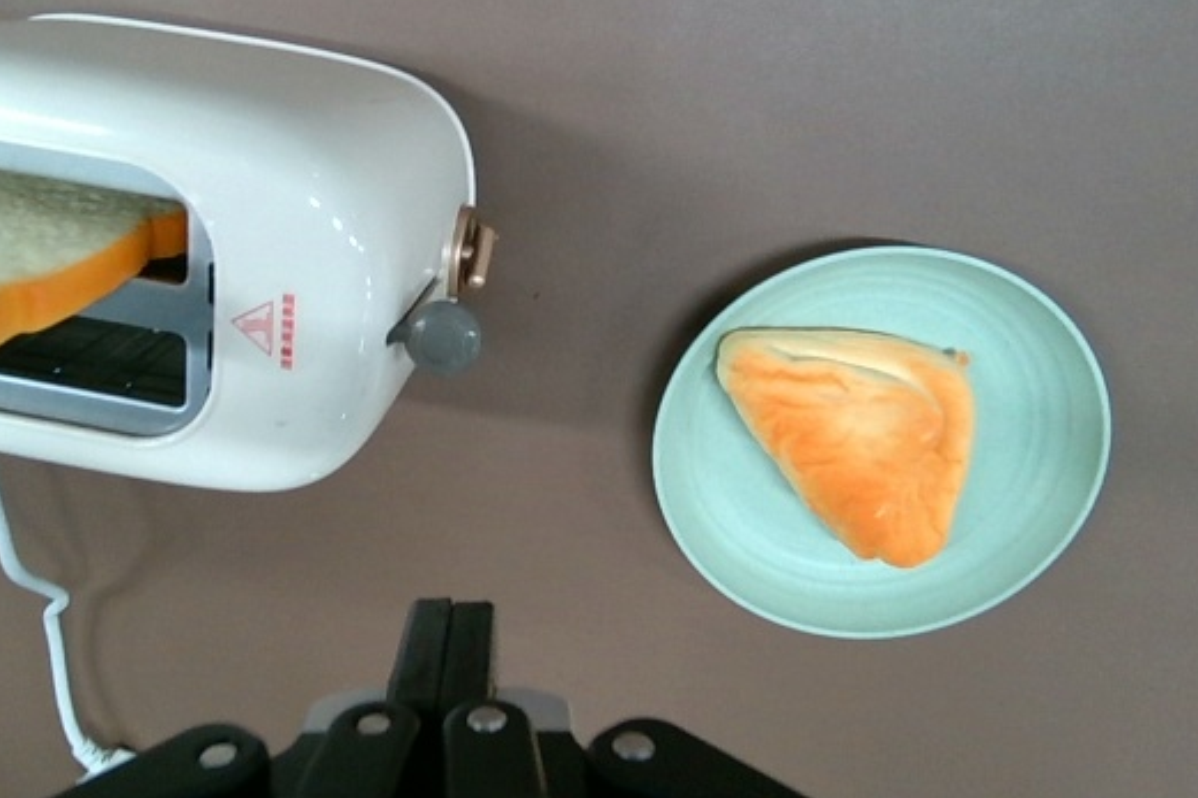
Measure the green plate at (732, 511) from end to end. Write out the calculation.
Actual size ≈ 19.9 cm
Edge pixels: (654, 441), (1109, 441)
Size in pixels = 1109 - 654 = 455 px
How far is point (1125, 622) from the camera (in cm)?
43.8
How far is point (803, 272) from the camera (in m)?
0.376
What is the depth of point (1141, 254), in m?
0.377
